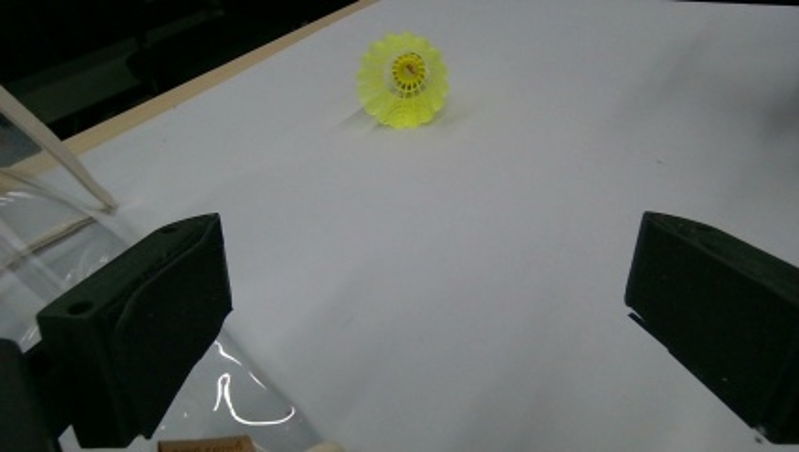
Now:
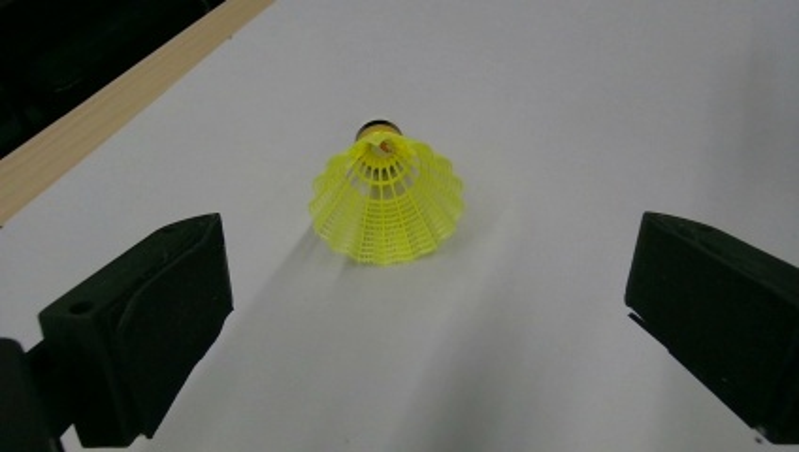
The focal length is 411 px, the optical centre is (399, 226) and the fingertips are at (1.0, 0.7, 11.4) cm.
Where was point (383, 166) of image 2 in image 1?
[409, 83]
